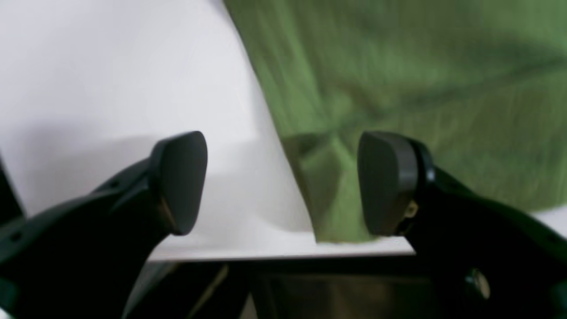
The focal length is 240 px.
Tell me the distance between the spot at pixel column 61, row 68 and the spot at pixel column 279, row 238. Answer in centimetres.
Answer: Just about 21.2 centimetres.
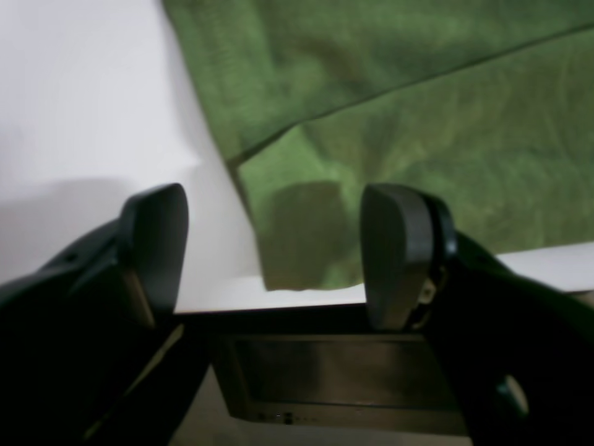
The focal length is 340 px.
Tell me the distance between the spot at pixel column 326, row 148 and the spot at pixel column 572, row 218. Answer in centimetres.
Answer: Just about 9.1 centimetres.
